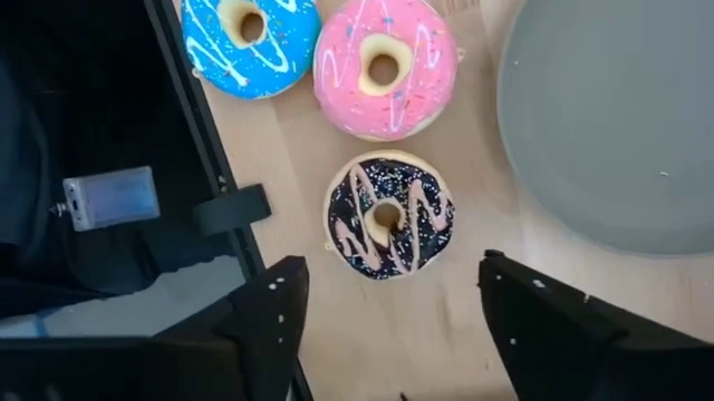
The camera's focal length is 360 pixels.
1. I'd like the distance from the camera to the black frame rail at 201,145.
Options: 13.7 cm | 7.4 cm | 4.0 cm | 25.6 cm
25.6 cm
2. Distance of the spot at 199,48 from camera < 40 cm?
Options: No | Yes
Yes
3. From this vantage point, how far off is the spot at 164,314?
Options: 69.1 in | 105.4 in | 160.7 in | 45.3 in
45.3 in
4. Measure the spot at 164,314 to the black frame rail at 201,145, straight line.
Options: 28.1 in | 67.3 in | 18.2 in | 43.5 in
43.5 in
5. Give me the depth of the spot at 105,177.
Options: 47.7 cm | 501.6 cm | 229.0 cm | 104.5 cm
47.7 cm
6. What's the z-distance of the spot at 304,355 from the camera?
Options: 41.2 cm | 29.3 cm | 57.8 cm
29.3 cm
